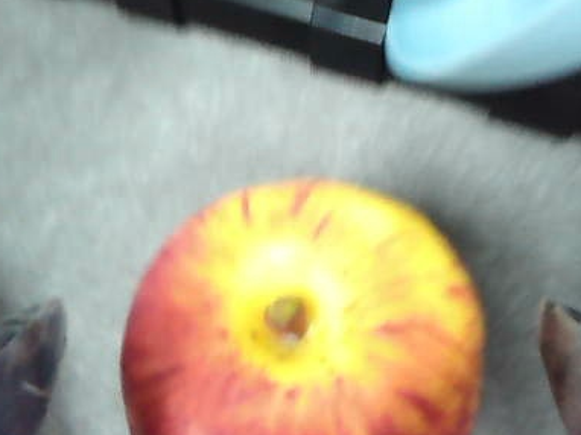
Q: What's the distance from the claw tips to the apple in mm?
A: 17
